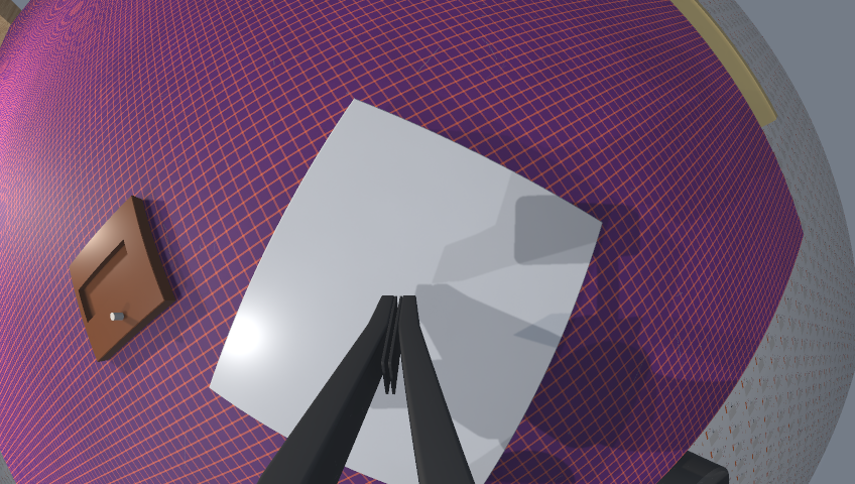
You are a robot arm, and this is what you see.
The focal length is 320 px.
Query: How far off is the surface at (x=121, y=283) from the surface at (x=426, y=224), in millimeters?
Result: approx. 210 mm
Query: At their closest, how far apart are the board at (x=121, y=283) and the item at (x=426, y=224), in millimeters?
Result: approx. 59 mm
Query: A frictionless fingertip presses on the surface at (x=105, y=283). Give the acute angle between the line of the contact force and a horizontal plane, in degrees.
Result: approx. 90 degrees
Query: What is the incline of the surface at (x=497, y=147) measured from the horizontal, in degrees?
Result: approx. 0 degrees
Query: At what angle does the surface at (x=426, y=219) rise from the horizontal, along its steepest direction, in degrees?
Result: approx. 0 degrees
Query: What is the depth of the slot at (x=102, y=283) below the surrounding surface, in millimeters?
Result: approx. 6 mm
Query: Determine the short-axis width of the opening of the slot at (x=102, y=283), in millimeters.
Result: approx. 27 mm
